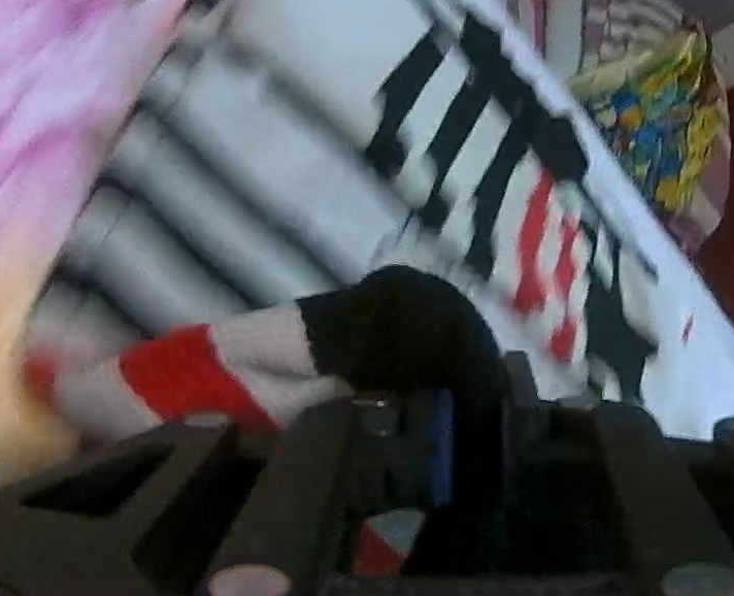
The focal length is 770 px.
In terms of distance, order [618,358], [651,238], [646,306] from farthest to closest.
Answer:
[651,238] > [646,306] > [618,358]

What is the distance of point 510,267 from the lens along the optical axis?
377 millimetres

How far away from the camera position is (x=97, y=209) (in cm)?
20.0

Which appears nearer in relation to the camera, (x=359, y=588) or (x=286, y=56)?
(x=359, y=588)

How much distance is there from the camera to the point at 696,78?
1.546 metres

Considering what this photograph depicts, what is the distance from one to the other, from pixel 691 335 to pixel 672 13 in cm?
134.7

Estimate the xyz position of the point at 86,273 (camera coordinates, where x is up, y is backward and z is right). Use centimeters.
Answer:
(0.4, -18.9, -7.3)

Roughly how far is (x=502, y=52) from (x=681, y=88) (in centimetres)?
118.8

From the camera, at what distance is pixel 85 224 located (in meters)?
0.195

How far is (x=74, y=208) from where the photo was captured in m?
0.198

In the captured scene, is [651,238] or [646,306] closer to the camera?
[646,306]

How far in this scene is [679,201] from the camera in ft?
5.075

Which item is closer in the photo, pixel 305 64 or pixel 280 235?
pixel 280 235

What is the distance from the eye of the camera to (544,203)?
1.506ft

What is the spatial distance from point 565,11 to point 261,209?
170.4cm

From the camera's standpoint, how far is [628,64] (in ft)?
5.009

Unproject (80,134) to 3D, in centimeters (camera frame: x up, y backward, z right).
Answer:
(4.4, -20.8, -8.4)

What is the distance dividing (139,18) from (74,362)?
12.8cm

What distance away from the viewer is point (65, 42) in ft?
0.697

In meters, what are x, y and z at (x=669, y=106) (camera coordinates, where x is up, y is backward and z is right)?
(0.402, -1.511, 0.644)

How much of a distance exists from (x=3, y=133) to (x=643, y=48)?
5.336 ft

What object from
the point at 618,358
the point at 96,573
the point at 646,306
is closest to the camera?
the point at 96,573
